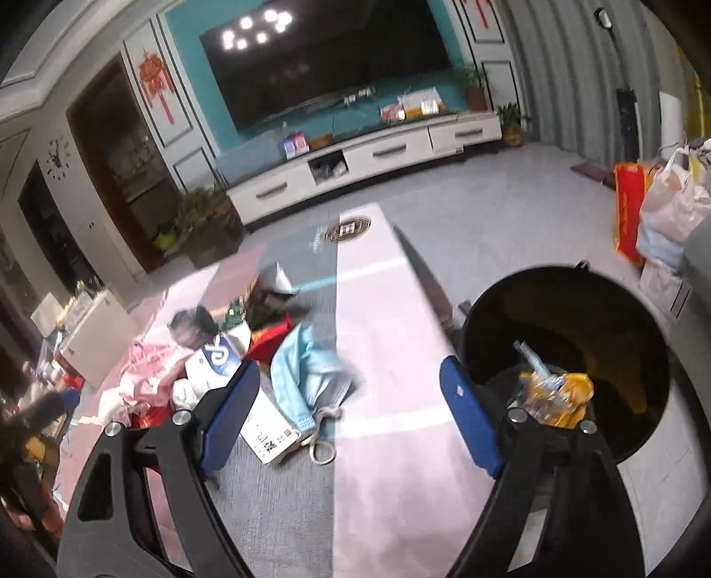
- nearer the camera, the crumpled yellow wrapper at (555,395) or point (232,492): point (232,492)
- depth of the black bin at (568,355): 26 cm
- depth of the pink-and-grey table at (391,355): 25 cm
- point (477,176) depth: 150 cm
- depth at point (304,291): 37 cm
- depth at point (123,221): 206 cm
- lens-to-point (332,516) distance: 15 cm
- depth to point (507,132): 171 cm
